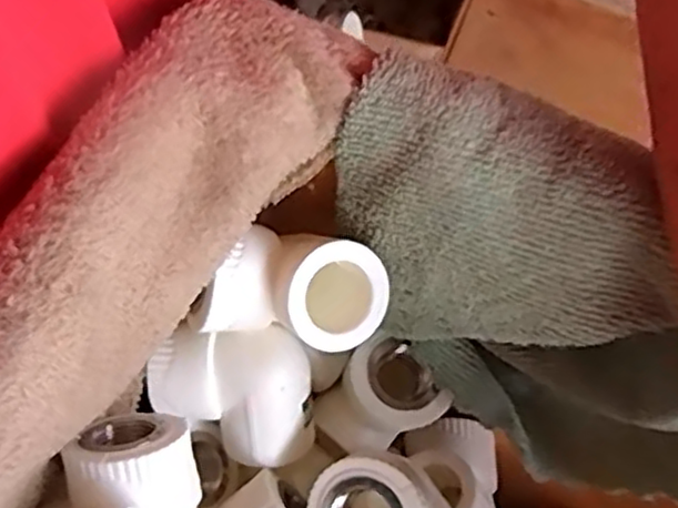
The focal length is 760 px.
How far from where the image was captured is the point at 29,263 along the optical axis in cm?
17.7

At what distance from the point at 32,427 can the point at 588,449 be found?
20.7cm

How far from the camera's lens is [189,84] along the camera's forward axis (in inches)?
8.43

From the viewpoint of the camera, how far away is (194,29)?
23.1 cm

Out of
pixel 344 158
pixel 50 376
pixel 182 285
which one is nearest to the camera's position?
pixel 50 376

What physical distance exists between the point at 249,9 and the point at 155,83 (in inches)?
1.68

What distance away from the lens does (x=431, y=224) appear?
0.769 ft

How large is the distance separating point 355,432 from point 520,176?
125 millimetres

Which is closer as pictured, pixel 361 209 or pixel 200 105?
pixel 200 105

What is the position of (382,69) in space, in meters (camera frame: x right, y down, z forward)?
(0.011, -0.052, 0.227)

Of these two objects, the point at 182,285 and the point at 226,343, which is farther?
the point at 226,343

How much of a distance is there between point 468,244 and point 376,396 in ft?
0.263

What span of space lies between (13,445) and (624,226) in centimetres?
16.7

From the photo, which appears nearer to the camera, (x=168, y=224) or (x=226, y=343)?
(x=168, y=224)

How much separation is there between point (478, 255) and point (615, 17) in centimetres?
20.9

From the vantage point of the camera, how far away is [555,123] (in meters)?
0.229

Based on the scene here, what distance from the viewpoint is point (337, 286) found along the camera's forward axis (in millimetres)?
269

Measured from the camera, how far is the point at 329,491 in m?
0.259

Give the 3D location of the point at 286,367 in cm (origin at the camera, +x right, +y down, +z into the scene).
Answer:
(-1.9, 4.0, 26.5)

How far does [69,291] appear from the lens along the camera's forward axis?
0.584 feet

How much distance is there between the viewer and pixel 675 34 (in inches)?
8.00

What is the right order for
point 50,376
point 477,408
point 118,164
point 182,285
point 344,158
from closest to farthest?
point 50,376, point 118,164, point 182,285, point 344,158, point 477,408

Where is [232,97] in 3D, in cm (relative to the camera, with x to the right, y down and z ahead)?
(-3.1, -4.4, 21.7)
